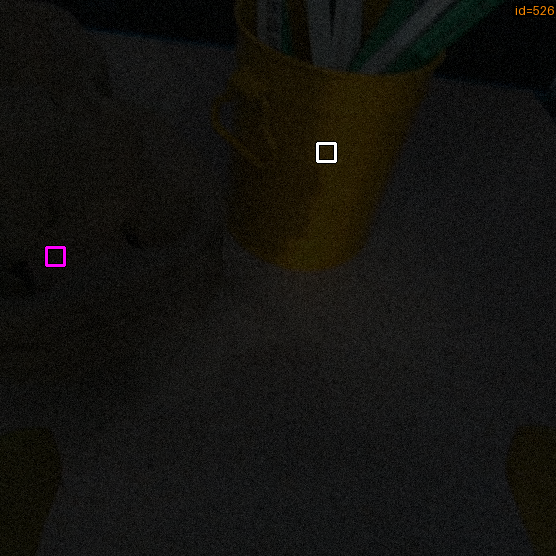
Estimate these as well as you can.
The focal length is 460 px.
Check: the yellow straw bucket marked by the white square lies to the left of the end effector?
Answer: No
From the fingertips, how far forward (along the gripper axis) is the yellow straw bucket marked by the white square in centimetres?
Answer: Roughly 13.0 cm ahead of the tips.
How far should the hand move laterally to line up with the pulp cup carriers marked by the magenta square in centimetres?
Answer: 9.5 cm left.
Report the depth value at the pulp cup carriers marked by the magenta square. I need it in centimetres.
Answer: Roughly 19.0 cm from the viewpoint.
